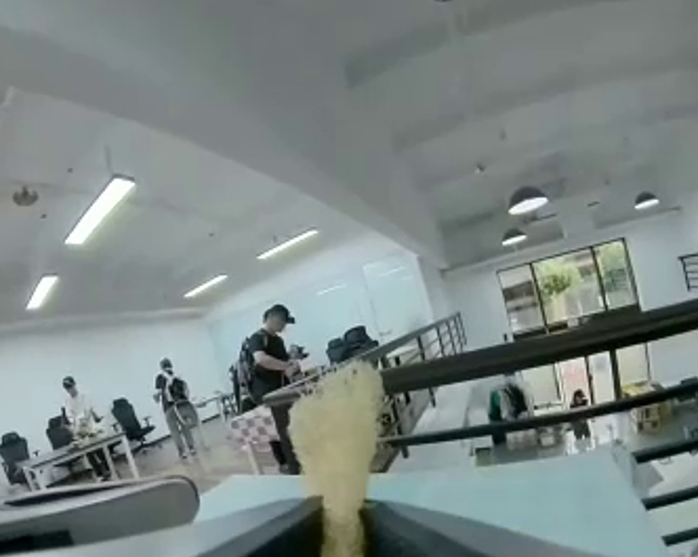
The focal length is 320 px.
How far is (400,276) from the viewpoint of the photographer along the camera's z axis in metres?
5.14

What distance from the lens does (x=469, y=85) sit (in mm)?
3233

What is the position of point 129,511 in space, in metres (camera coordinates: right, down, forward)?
(-0.095, 0.094, 0.095)

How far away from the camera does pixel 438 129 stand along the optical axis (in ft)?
12.76

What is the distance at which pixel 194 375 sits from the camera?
17.133 feet

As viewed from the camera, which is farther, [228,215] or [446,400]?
[228,215]

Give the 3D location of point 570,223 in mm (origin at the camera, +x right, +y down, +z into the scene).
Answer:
(4086, -1171, 5323)

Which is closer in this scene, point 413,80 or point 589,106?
point 413,80

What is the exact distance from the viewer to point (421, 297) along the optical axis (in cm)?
496.1

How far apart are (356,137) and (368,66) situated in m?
0.74

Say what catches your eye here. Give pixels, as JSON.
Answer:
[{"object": "dark railing", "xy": [682, 328]}, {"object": "sponge", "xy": [339, 446]}]

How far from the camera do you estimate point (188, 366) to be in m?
5.24

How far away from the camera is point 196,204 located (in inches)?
152.82

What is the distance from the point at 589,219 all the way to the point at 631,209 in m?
0.94

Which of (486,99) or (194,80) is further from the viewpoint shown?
(486,99)

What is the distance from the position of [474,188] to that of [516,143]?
4.000 feet

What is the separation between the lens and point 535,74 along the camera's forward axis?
311.0 centimetres

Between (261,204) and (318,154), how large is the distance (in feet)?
8.46
